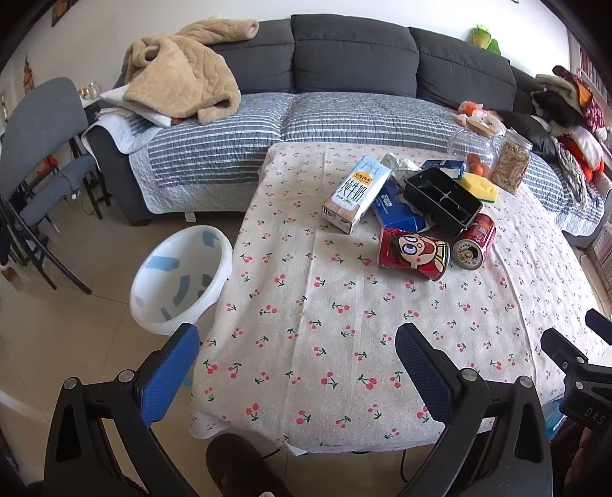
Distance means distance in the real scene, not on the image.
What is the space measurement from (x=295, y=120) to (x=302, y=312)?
0.552m

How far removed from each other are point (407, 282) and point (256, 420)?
8.94 inches

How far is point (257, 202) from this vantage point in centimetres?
39.7

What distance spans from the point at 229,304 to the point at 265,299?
0.045m

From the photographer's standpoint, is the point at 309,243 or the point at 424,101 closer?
the point at 309,243

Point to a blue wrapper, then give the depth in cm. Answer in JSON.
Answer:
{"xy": [394, 212], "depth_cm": 31.6}

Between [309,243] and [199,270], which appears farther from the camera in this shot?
[199,270]

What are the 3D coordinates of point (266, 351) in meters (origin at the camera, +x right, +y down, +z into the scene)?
(-0.032, 0.093, 0.219)

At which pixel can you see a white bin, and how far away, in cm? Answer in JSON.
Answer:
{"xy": [180, 279], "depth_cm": 41.1}

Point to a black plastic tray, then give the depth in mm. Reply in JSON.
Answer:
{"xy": [442, 195], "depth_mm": 308}

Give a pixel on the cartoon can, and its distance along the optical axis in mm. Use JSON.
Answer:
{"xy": [413, 252], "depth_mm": 238}

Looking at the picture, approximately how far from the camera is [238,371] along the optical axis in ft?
0.679

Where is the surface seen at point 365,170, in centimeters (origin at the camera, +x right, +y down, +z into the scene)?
(9.6, -12.8, 31.8)

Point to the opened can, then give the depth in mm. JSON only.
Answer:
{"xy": [474, 241], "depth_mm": 238}

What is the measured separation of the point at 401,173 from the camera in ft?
1.116

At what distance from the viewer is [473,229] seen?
253 millimetres

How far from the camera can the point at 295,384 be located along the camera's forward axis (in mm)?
194

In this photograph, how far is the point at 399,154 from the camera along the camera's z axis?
0.488m

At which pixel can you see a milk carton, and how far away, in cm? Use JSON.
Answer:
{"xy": [356, 193], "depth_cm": 30.5}

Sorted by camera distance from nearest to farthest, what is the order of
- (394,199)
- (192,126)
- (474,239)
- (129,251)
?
(474,239) → (394,199) → (192,126) → (129,251)

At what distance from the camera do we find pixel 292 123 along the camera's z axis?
573 millimetres

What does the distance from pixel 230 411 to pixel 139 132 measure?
936 mm

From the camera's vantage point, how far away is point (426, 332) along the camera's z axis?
0.716 feet
